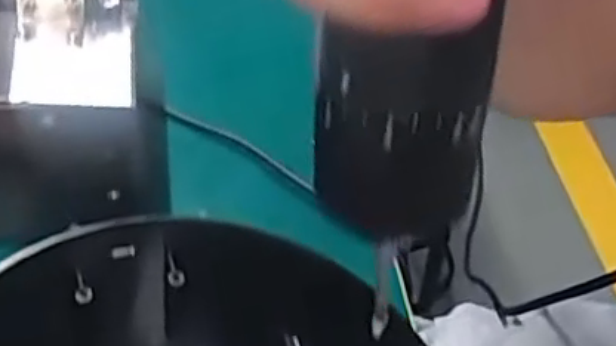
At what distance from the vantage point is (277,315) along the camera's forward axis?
243 mm

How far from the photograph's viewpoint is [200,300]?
24.3 centimetres

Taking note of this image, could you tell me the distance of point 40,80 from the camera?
0.945 feet

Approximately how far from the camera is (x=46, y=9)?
303 mm

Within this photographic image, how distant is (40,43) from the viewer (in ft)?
0.994

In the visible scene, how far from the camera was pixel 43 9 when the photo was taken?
30.3cm

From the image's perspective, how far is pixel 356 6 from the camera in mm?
138

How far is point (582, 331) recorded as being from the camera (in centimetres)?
46.1
